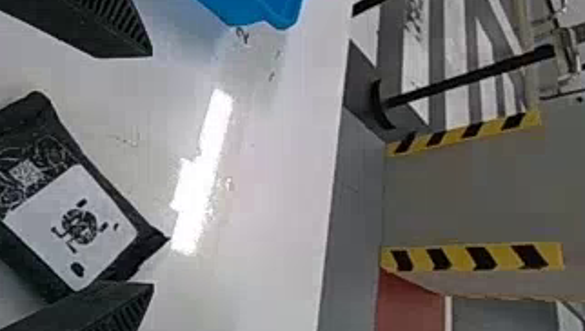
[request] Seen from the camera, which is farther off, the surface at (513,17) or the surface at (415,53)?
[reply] the surface at (513,17)
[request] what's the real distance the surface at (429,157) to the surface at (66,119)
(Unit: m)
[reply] 1.99m
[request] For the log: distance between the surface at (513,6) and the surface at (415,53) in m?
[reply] 4.32m
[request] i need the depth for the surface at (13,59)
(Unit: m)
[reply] 0.27m
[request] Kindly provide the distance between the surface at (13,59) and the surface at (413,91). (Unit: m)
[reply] 2.19m
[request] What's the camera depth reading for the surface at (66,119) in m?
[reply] 0.28m
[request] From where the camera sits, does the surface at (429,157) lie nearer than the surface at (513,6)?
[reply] yes
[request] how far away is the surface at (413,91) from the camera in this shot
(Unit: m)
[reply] 2.24m
